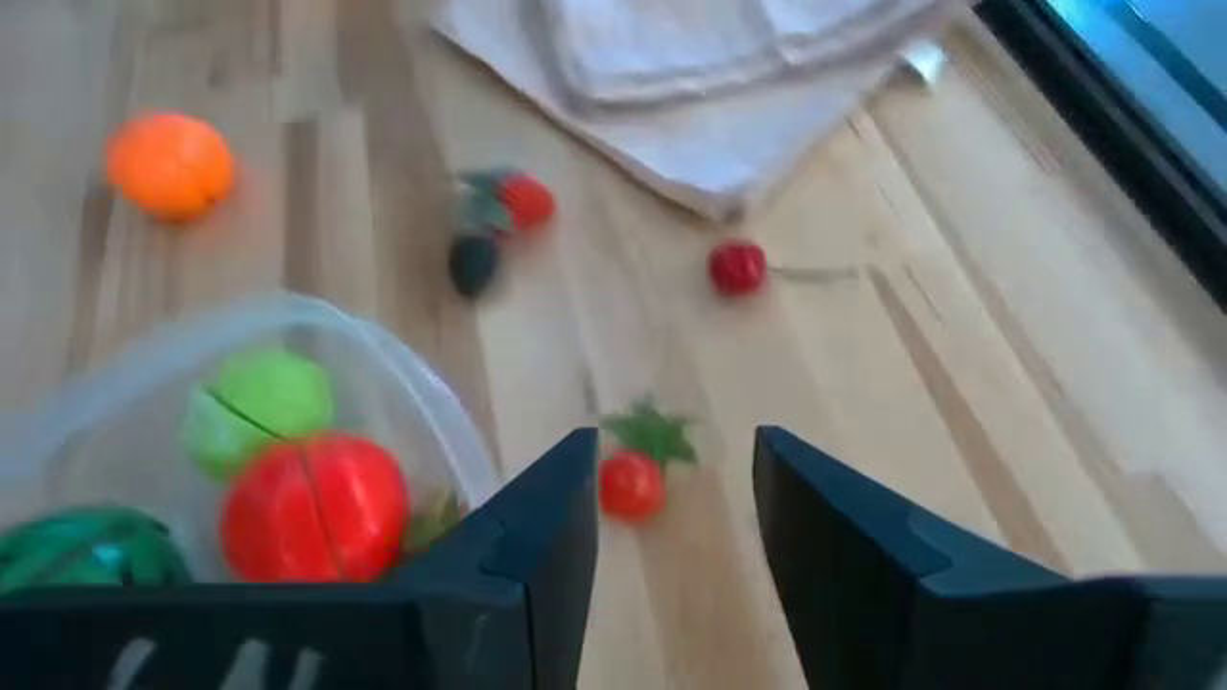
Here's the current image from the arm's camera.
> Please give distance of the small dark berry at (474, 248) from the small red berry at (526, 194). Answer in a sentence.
distance from the small dark berry at (474, 248) to the small red berry at (526, 194) is roughly 1.4 inches
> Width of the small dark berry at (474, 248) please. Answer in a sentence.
For the small dark berry at (474, 248), the width is 0.8 inches.
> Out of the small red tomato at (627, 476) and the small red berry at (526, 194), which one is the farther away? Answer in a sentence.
Between the small red tomato at (627, 476) and the small red berry at (526, 194), the object deeper in the scene is the small red berry.
